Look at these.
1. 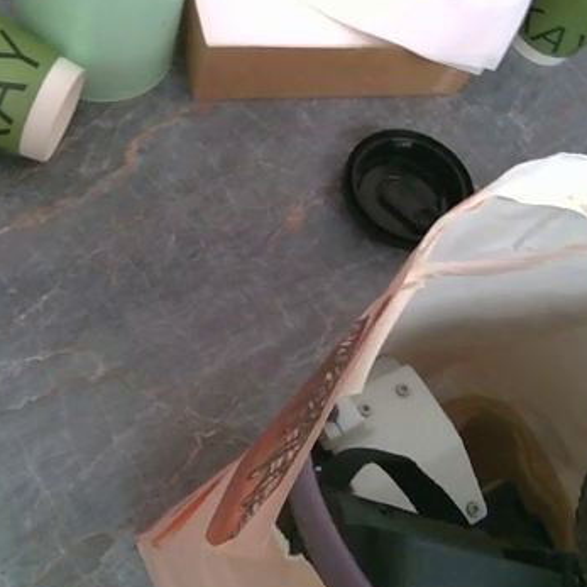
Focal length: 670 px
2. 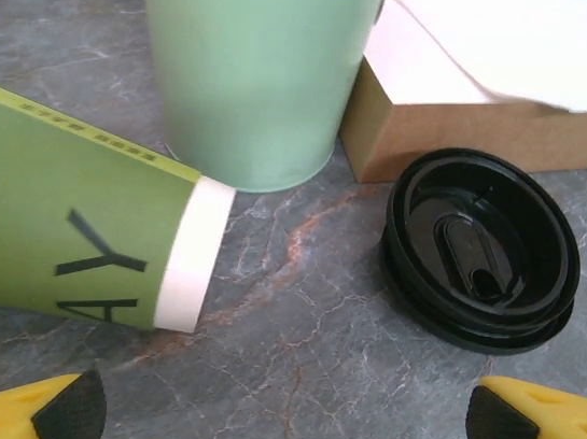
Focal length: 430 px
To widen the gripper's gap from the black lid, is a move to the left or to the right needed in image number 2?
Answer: Left.
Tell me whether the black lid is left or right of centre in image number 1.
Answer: Right.
